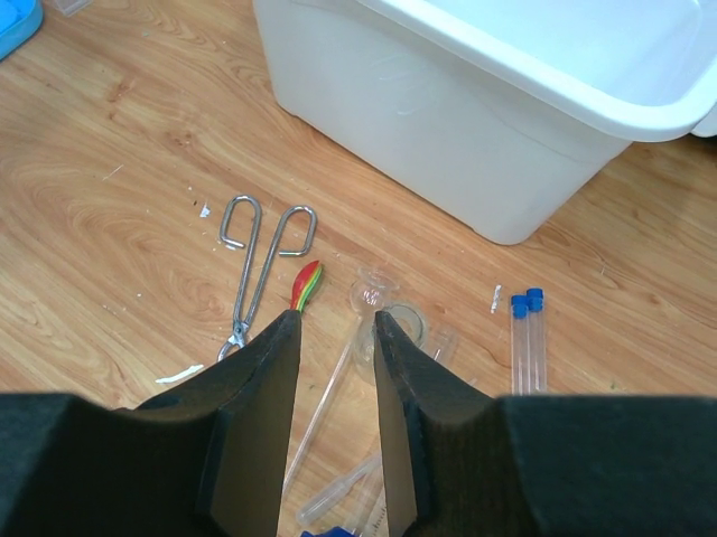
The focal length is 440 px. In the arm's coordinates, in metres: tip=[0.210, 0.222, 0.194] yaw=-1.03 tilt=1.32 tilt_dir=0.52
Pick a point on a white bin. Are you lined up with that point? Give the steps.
White bin: at (491, 105)
Where the gripper would land if lowered vertically: (331, 404)
Gap right in the image ≈ 0.088 m
Gap up in the image ≈ 0.147 m
Image right, in the arm's axes = (cos(yaw), sin(yaw)) = (cos(-1.03), sin(-1.03)) = (0.515, -0.857)
Image up, in the arm's axes = (-sin(yaw), cos(yaw)) = (0.857, 0.515)
Move = gap right × image right + gap up × image up = 0.088 × (0.515, -0.857) + 0.147 × (0.857, 0.515) = (0.171, 0.000) m
Goal = tip + move = (0.210, 0.222) + (0.171, 0.000) = (0.381, 0.222) m
Distance to move = √(0.171² + 0.000²) = 0.171 m
Lined up (within 0.02 m)? 0.171 ≥ 0.02, so no
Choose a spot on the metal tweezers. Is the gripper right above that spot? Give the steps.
Metal tweezers: at (240, 324)
Where the gripper would land if lowered vertically: (331, 404)
Gap right in the image ≈ -0.071 m
Gap up in the image ≈ 0.057 m
Image right, in the arm's axes = (cos(yaw), sin(yaw)) = (cos(-1.03), sin(-1.03)) = (0.515, -0.857)
Image up, in the arm's axes = (-sin(yaw), cos(yaw)) = (0.857, 0.515)
Move = gap right × image right + gap up × image up = -0.071 × (0.515, -0.857) + 0.057 × (0.857, 0.515) = (0.012, 0.090) m
Goal = tip + move = (0.210, 0.222) + (0.012, 0.090) = (0.222, 0.312) m
Distance to move = √(0.012² + 0.090²) = 0.091 m
Lined up (within 0.02 m)? 0.091 ≥ 0.02, so no
